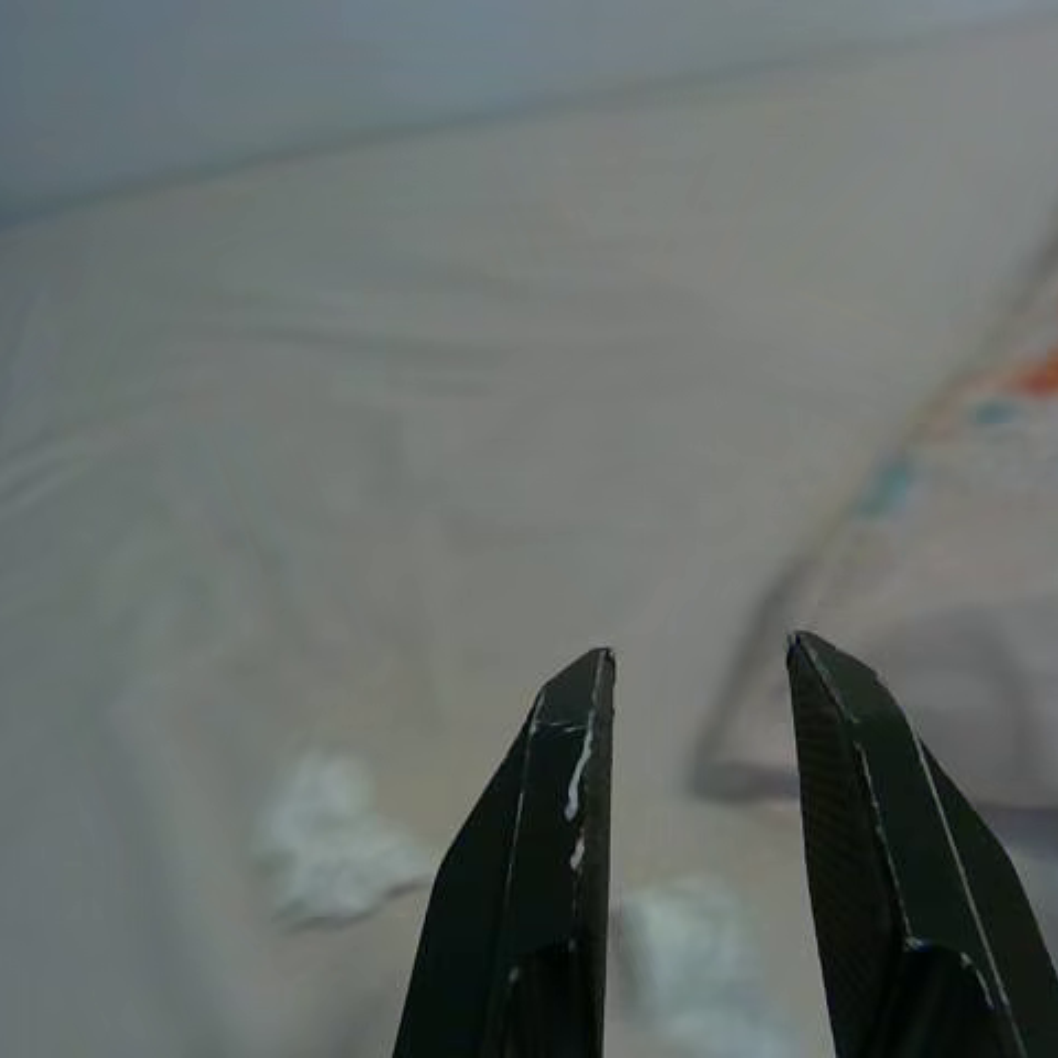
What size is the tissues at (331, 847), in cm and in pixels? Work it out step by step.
Actual size ≈ 5.1 cm
Edge pixels: (271, 896), (378, 811)
Size in pixels = √((378 − 271)² + (896 − 811)²) = 137 px
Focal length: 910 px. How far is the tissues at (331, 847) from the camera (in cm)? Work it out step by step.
Distance = focal length × actual size / size in pixels = 910 × 5.1 / 137 = 33.9 cm
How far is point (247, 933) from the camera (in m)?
0.346
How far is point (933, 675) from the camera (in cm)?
31.6
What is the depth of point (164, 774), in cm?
40.0
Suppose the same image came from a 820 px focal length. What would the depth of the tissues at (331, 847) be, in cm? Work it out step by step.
Distance = focal length × actual size / size in pixels = 820 × 5.1 / 137 = 30.5 cm
